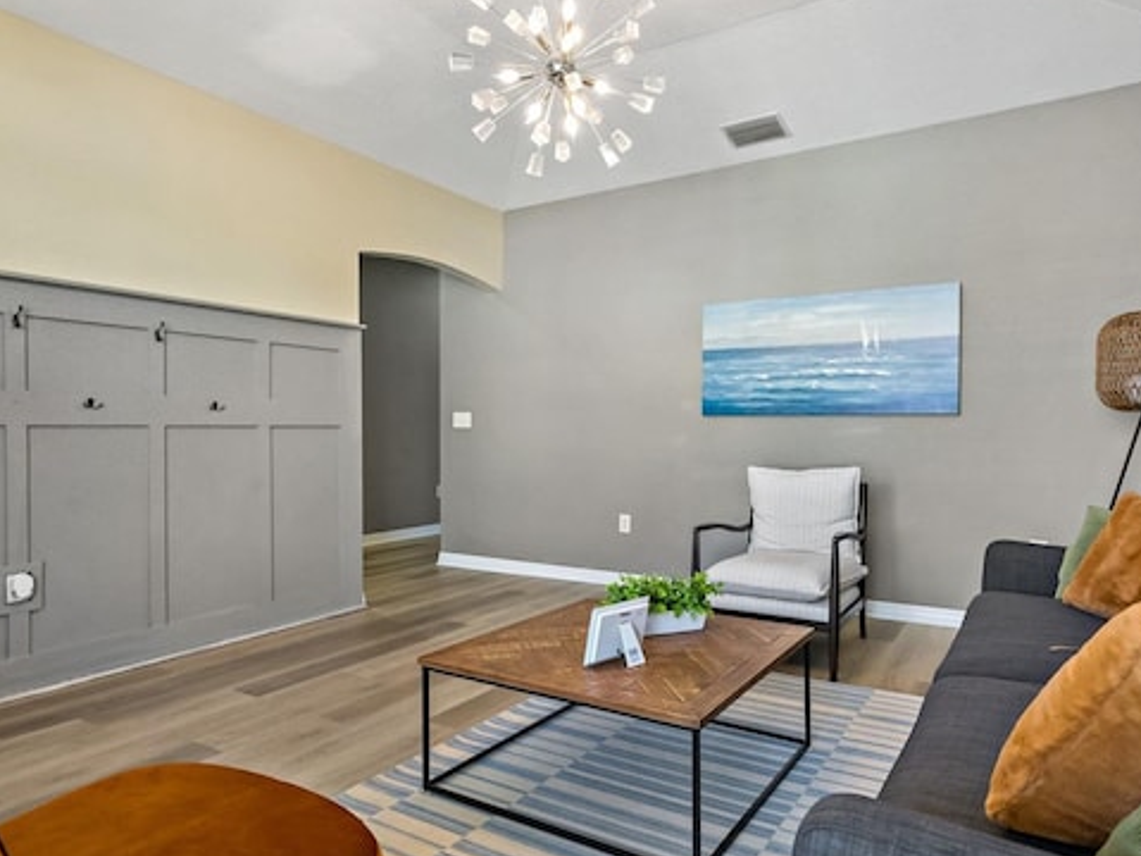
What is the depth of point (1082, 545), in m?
2.67
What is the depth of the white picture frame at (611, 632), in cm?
219.4
